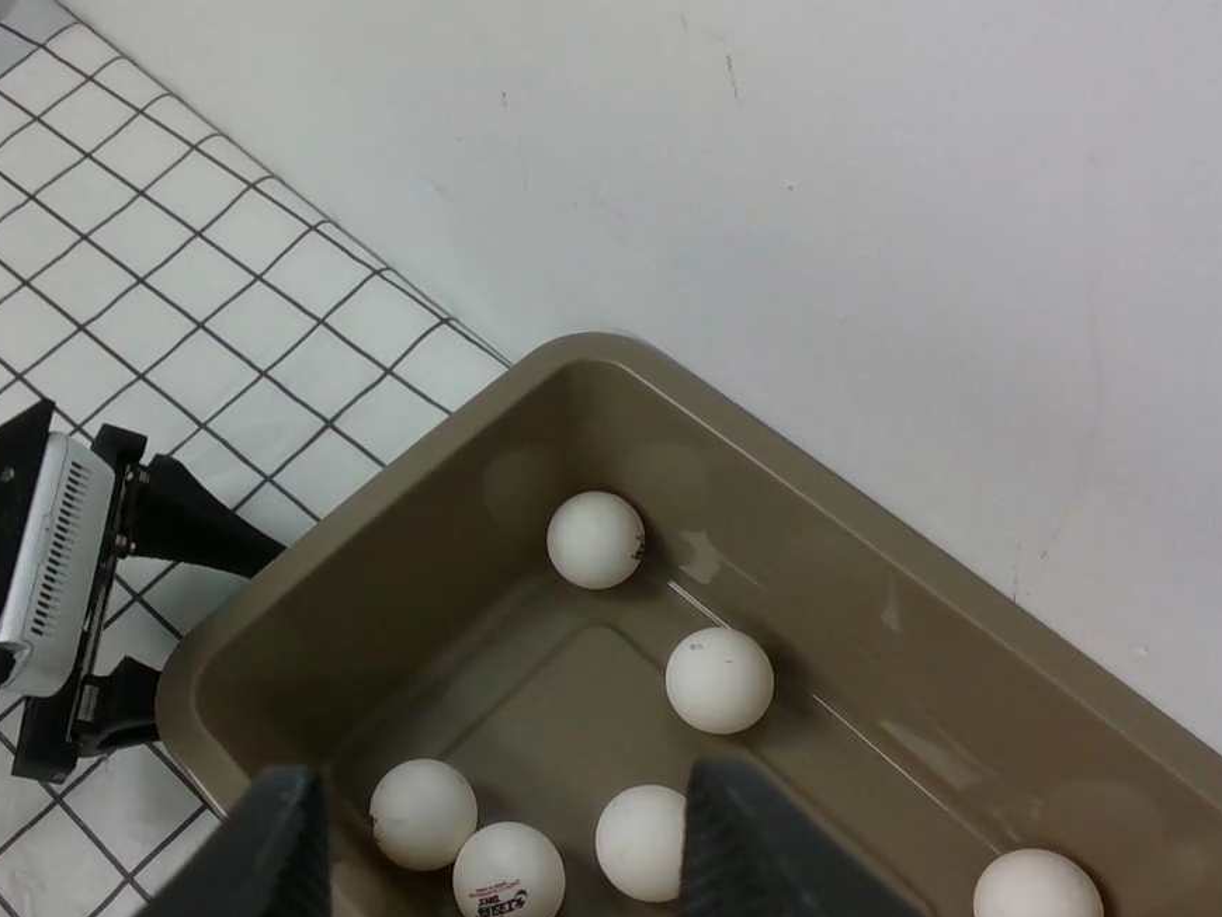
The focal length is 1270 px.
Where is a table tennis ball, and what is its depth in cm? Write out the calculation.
Location: (422, 802)
Edges: (389, 858), (454, 768)
Size in pixels = √((454 - 389)² + (858 - 768)²) = 111 px
Physical size ≈ 3.9 cm
Distance from the camera = focal length · physical size / size in pixels = 1270 · 3.9 / 111 = 44.6 cm
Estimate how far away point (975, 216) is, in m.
0.312
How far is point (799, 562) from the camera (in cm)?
46.4
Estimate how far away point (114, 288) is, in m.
0.660
